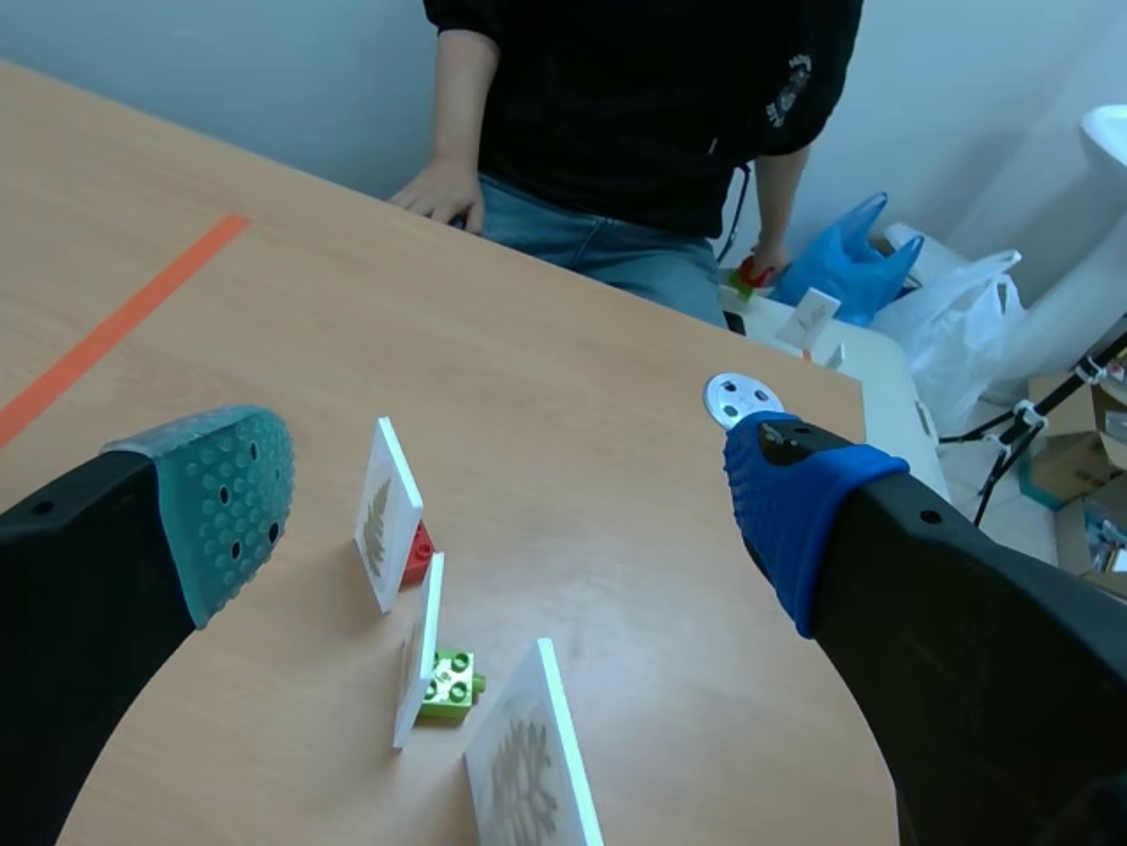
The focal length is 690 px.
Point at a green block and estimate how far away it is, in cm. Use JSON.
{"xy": [455, 686], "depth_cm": 37.9}
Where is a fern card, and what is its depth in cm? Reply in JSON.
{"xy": [530, 788], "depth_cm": 27.3}
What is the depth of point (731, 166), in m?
0.99
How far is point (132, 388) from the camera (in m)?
0.46
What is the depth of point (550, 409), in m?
0.56
